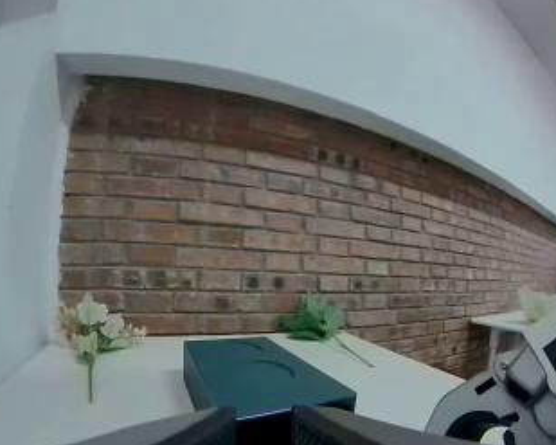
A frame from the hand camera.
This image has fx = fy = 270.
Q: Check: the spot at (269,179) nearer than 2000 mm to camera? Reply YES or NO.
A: YES.
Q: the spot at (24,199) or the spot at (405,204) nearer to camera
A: Of the spot at (24,199) and the spot at (405,204), the one in front from the camera's view is the spot at (24,199).
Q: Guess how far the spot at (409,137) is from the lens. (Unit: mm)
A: The camera is separated from the spot at (409,137) by 927 mm.
